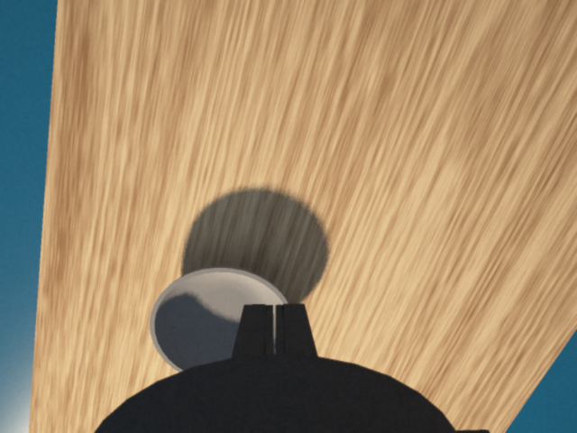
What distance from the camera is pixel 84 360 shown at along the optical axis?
0.947 feet

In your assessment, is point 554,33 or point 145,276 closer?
point 554,33

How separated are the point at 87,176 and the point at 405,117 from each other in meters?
0.19

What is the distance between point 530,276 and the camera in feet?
0.92

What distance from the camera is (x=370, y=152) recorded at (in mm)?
239

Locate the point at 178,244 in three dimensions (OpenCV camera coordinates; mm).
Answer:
(-70, 18, 256)

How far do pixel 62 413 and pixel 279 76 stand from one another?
11.62 inches

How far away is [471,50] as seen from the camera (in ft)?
0.72

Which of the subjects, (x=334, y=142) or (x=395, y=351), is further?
(x=395, y=351)

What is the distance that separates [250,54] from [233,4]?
24 millimetres

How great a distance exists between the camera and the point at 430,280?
0.907ft

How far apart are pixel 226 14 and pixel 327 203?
0.389 ft

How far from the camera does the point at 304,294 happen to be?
0.28 meters

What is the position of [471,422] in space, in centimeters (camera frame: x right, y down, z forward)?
(15.1, 17.0, 33.4)

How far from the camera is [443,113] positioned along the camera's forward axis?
0.23m

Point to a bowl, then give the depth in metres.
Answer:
(206, 314), 0.273 metres

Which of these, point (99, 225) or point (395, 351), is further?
point (395, 351)

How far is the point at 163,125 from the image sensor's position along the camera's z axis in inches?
8.92
